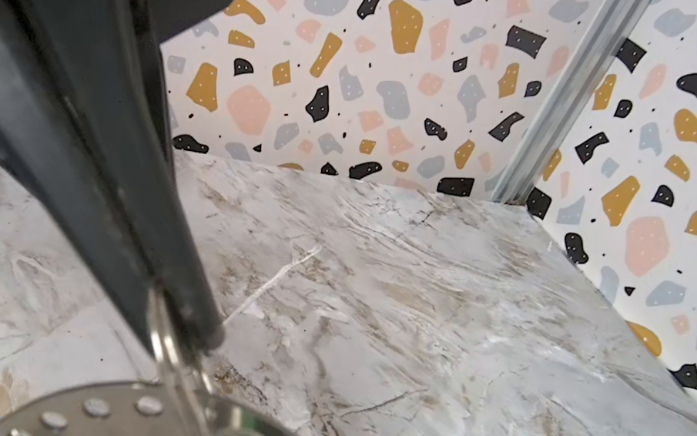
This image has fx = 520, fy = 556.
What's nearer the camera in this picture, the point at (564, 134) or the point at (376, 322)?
The point at (376, 322).
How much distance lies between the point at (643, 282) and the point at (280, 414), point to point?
498 mm.
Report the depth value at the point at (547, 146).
828 mm.
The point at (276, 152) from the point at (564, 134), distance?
395 mm.
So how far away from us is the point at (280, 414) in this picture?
349 mm.
